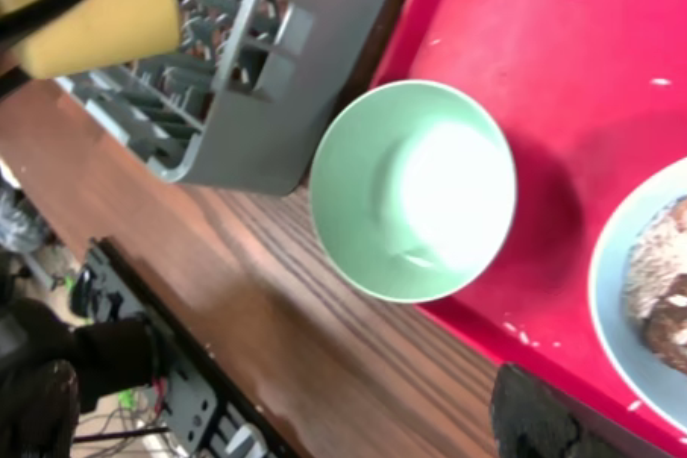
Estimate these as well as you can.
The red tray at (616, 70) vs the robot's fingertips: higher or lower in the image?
higher
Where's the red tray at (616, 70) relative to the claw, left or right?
right
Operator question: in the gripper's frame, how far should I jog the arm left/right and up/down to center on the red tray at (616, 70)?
right: 163 mm, then up: 31 mm
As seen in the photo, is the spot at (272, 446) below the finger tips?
yes
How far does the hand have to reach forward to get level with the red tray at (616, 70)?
176 mm
